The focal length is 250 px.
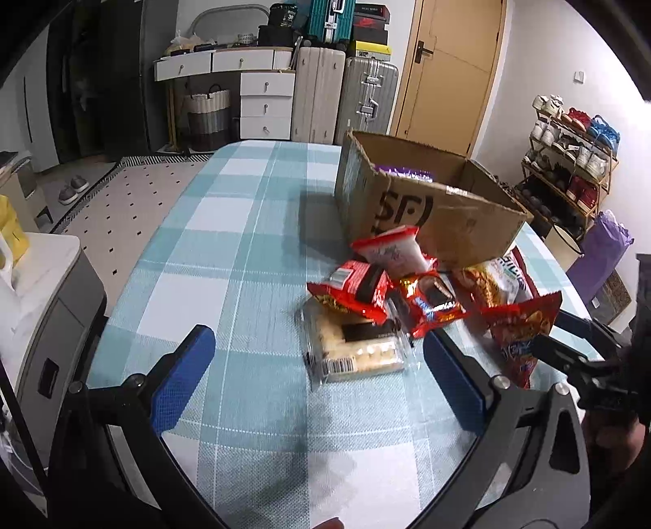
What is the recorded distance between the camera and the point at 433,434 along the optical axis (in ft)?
0.461

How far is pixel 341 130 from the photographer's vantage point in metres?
1.551

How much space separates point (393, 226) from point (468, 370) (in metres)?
0.171

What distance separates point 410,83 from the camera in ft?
5.554

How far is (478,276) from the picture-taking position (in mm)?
233

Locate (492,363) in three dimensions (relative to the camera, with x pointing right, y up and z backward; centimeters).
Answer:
(17.2, -10.8, -18.8)

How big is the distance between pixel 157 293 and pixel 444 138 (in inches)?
102.28

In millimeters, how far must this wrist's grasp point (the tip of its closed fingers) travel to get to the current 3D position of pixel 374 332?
79

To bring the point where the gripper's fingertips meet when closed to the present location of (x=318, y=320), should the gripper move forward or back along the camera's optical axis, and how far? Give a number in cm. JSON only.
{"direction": "forward", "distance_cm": 6.5}

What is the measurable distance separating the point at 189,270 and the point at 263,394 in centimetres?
14.7

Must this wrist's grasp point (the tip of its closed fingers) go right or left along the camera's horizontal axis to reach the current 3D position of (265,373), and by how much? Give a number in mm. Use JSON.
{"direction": "left", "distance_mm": 40}

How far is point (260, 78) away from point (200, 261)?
1539 mm

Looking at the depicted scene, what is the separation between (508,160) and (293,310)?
2.447 meters

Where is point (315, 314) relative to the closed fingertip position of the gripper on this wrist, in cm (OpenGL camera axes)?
(-0.2, -1.4, -7.0)

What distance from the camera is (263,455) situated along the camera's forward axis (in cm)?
12.3

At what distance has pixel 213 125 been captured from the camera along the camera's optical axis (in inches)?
58.02

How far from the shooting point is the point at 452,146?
210.1 cm

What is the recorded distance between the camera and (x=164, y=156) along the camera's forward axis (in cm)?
148.9

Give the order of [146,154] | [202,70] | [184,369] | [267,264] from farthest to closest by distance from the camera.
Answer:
[146,154]
[202,70]
[267,264]
[184,369]

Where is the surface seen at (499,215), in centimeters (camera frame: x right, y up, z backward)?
(18.9, 4.1, -21.0)

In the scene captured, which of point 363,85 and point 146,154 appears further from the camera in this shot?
point 146,154

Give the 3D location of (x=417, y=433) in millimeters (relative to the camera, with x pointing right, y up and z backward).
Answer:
(74, -135, -142)

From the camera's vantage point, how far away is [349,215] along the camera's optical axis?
27.4 cm

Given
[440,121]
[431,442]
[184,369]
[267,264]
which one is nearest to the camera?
[184,369]

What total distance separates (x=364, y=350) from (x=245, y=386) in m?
0.093

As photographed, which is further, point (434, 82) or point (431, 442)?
point (434, 82)

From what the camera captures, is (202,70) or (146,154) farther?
(146,154)
